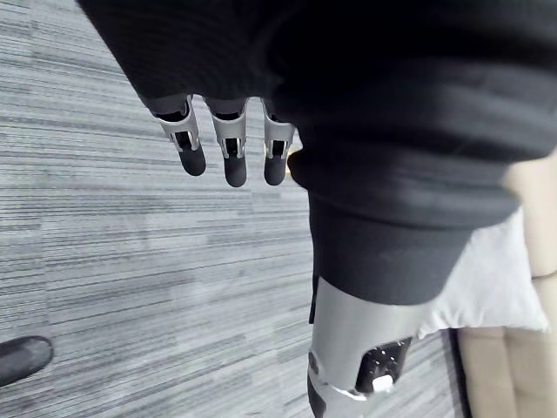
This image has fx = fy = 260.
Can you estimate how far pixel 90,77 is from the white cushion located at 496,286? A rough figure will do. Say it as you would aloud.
Fifty-three inches

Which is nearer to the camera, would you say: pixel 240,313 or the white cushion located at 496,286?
Pixel 240,313

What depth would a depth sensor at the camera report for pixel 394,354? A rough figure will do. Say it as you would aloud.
Three inches

